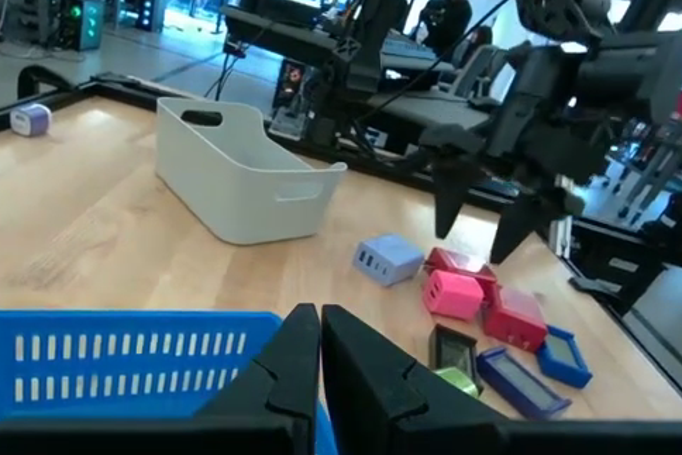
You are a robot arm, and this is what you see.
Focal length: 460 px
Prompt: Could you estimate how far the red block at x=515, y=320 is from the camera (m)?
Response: approximately 0.400 meters

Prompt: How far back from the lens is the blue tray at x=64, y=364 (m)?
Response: approximately 0.233 meters

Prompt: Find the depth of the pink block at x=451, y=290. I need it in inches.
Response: approximately 16.1 inches

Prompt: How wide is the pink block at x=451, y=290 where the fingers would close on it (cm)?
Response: approximately 5.1 centimeters

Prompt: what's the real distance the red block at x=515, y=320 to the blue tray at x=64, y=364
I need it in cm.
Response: approximately 36.1 centimeters

